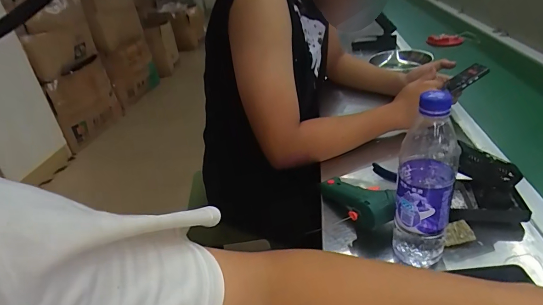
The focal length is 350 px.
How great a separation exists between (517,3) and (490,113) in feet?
1.371

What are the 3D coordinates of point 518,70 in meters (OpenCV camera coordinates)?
(0.878, -0.290, 1.244)

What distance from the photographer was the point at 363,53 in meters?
1.395

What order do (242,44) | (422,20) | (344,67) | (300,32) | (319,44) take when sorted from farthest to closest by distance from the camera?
(422,20) > (344,67) > (319,44) > (300,32) > (242,44)

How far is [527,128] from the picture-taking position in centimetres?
126.7

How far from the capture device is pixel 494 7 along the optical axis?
1376 mm

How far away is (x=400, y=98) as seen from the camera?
29.33 inches

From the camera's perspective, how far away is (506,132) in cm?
130.2

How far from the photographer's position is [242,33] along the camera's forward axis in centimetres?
65.1

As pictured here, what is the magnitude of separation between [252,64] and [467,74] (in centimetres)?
49.7

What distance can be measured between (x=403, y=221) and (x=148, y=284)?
0.328 metres

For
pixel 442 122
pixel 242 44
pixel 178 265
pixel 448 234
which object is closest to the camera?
pixel 178 265

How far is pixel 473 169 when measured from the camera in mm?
511

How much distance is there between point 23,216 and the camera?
0.160 meters

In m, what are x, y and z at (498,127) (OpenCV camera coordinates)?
(0.858, -0.095, 1.321)

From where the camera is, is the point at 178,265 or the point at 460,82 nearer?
the point at 178,265

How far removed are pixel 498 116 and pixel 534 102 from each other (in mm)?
120

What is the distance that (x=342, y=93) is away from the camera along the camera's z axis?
99.9cm

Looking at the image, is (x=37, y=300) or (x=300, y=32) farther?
(x=300, y=32)

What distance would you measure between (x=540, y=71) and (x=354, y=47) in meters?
0.642

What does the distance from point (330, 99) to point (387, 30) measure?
0.555m

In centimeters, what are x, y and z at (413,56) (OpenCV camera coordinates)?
(46.2, -31.1, 113.6)

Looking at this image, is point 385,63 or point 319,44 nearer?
point 319,44
